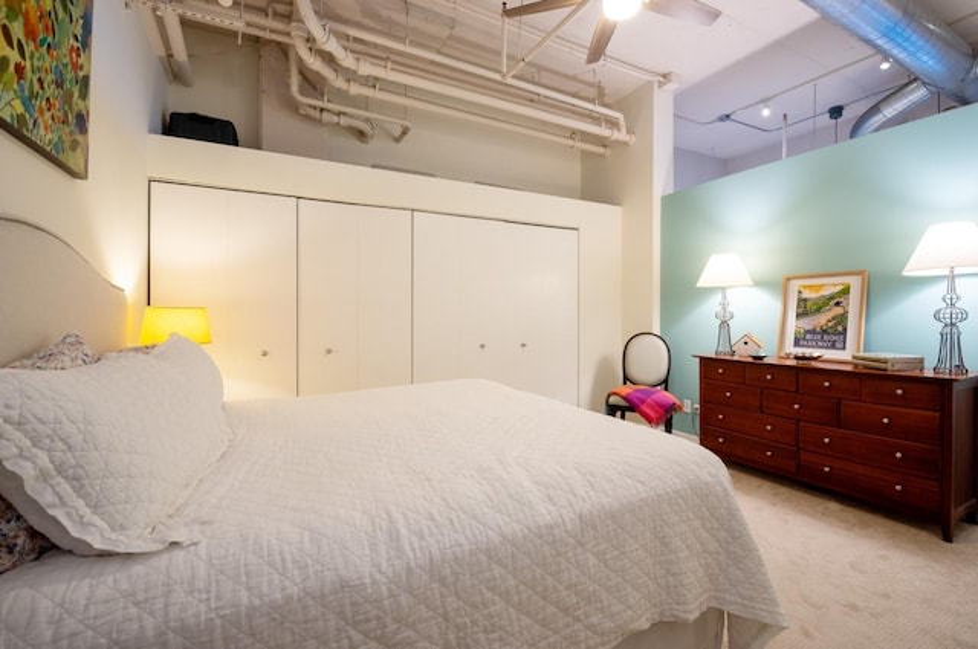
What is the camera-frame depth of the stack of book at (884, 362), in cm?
232.4
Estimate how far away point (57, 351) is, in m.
1.101
